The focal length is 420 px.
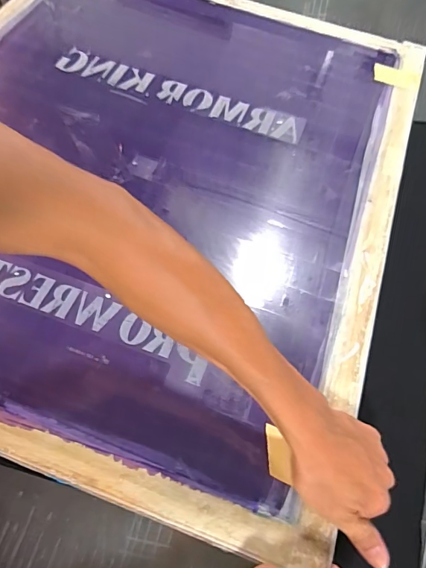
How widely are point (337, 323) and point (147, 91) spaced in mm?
445

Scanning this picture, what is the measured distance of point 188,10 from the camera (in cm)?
81.0

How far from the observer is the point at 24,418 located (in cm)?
37.0

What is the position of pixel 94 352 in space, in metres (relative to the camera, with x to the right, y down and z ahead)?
(-0.123, 0.077, 0.419)

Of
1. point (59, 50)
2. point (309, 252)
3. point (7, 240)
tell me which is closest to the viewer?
point (7, 240)

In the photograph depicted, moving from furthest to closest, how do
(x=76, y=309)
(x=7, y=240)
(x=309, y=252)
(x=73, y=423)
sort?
1. (x=309, y=252)
2. (x=76, y=309)
3. (x=73, y=423)
4. (x=7, y=240)

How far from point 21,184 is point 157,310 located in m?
0.13

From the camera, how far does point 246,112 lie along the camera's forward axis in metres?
0.67

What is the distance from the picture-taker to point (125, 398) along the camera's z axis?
39.7 centimetres

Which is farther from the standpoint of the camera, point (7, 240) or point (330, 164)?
point (330, 164)

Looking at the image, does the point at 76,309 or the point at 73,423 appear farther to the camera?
the point at 76,309

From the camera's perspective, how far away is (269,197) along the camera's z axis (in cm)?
58.0

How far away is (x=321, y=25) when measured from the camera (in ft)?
2.73

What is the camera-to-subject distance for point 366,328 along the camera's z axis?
47.7cm

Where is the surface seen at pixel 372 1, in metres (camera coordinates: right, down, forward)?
(0.296, -0.514, 0.920)

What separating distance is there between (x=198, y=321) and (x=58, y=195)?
13.2 centimetres

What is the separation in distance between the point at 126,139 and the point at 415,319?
0.46m

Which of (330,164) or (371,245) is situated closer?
(371,245)

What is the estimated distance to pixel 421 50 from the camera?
819mm

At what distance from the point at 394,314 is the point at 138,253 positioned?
0.41 meters

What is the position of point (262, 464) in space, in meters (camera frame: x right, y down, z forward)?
(0.044, 0.174, 0.374)

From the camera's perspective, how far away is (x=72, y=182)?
0.993ft

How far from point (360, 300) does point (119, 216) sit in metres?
0.31
